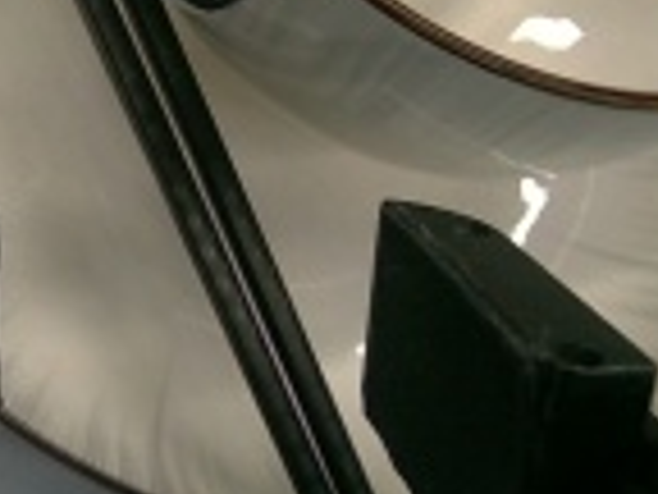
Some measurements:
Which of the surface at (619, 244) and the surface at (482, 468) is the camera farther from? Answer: surface at (619, 244)
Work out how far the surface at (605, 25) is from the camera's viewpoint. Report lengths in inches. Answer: 7.6
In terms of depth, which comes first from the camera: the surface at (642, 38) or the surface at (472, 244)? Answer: surface at (472, 244)
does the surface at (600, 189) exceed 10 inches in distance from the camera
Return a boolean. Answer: False
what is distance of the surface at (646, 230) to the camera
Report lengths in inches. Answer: 8.1
